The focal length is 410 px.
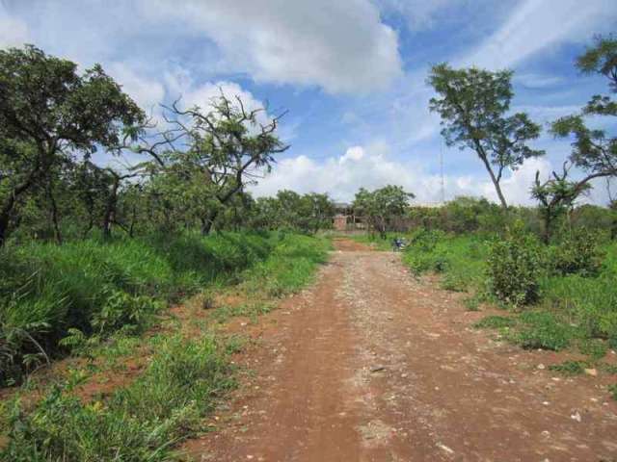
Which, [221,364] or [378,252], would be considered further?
[378,252]

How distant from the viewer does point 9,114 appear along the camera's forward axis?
7.22 m

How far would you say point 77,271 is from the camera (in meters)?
5.38

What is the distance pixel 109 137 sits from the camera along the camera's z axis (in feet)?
27.8

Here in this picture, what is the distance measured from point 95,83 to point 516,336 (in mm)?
8188

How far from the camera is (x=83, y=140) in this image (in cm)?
819

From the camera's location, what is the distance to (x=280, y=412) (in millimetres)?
3266

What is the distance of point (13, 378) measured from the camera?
365 cm

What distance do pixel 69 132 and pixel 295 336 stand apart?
19.9 feet

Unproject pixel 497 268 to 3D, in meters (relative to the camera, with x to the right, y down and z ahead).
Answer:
(3.35, 0.66, 7.24)

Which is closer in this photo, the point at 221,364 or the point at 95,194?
the point at 221,364

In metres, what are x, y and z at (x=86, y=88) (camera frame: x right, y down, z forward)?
(-4.10, -2.64, 7.57)

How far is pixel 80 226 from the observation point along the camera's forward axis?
1201cm

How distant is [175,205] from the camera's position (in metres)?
11.0

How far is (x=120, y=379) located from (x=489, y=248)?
6976mm

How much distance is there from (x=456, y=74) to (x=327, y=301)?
15240 millimetres

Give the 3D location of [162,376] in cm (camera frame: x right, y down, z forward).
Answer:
(-125, 125, 350)

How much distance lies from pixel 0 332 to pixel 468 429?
13.0 ft

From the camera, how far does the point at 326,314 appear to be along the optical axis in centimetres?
673

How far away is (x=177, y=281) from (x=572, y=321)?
649 cm

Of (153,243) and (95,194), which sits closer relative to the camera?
(153,243)

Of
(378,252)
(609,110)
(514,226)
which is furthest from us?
(378,252)

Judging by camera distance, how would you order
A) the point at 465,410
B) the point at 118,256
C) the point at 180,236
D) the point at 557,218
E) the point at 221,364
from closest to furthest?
the point at 465,410 → the point at 221,364 → the point at 118,256 → the point at 180,236 → the point at 557,218
